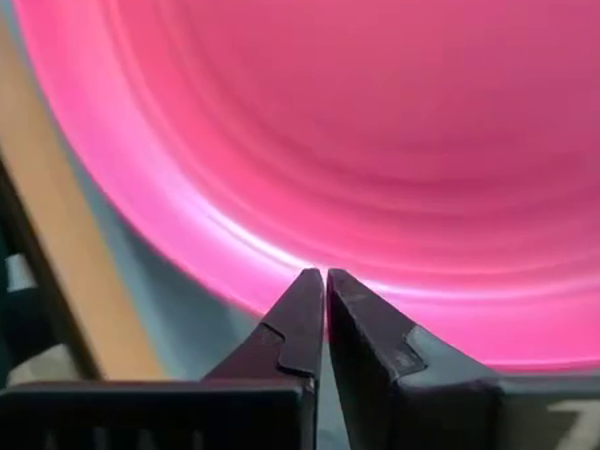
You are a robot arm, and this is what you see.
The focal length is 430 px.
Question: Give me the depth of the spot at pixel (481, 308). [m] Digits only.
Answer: 0.128

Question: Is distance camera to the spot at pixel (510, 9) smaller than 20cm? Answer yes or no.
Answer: Yes

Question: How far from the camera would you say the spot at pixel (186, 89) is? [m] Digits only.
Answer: 0.154

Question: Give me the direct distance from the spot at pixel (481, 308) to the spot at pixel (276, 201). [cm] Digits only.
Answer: 7.4

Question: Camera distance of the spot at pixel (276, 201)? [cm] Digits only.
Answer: 15.1

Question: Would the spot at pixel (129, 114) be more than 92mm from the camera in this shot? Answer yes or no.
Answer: Yes

